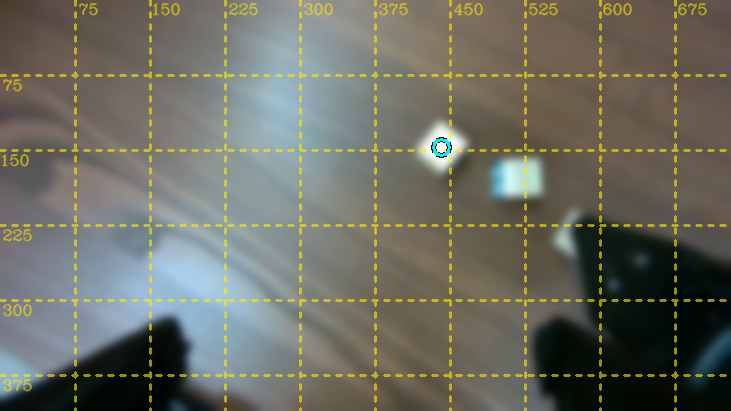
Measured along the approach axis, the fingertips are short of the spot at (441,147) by 8.5 inches.
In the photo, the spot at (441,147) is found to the right of the gripper.
